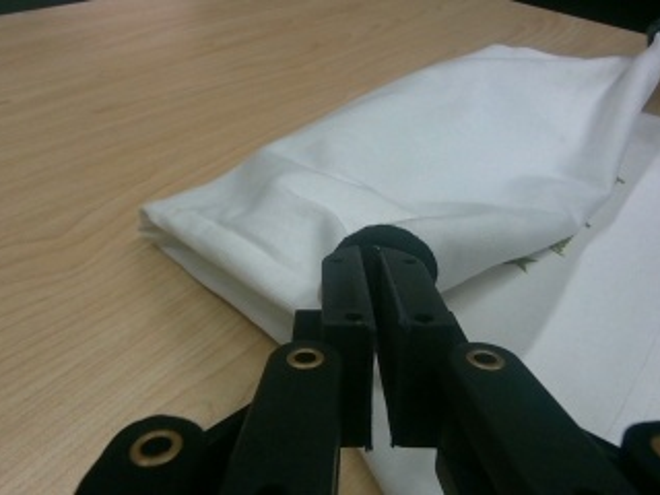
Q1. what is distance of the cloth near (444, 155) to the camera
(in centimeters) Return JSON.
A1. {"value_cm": 23.5}

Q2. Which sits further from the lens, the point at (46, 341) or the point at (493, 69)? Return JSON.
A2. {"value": "point at (493, 69)"}

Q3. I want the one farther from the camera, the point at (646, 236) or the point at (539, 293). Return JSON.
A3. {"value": "point at (646, 236)"}

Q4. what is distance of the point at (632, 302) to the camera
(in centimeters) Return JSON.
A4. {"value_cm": 19.5}

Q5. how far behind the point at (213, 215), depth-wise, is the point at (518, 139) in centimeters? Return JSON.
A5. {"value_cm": 7.3}

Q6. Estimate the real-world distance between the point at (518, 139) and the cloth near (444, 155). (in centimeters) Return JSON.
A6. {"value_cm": 5.3}

